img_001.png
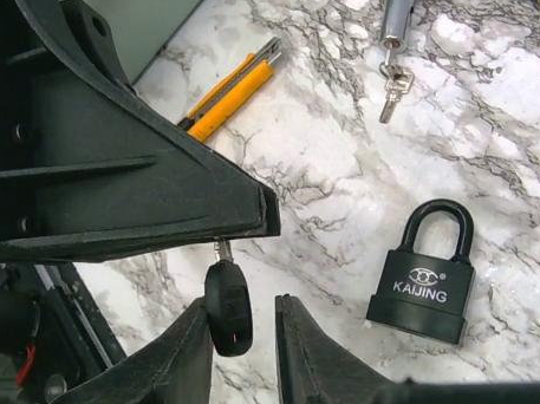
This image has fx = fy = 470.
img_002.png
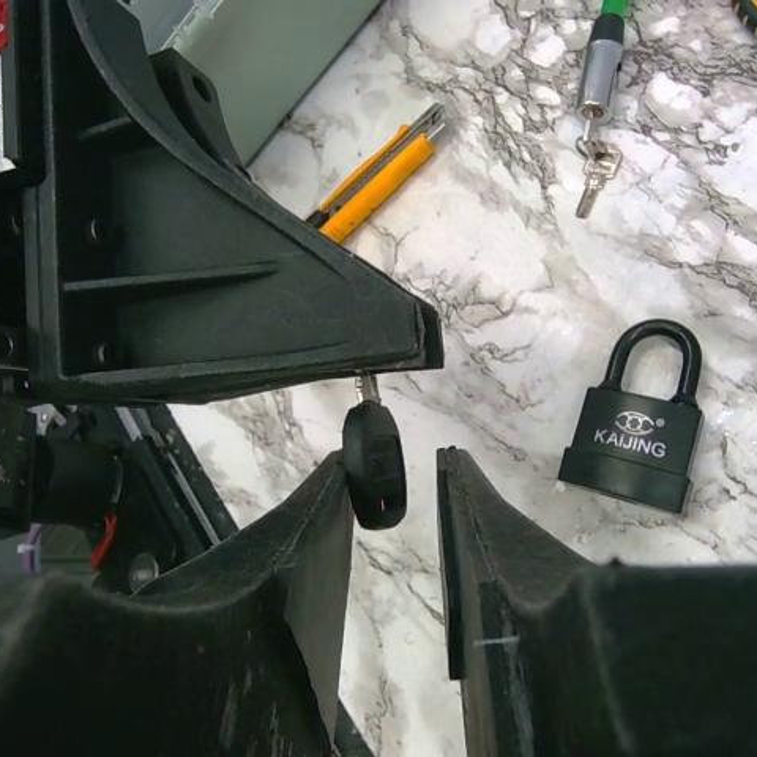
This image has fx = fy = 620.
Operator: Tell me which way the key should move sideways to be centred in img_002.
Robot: left
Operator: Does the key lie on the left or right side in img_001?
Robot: right
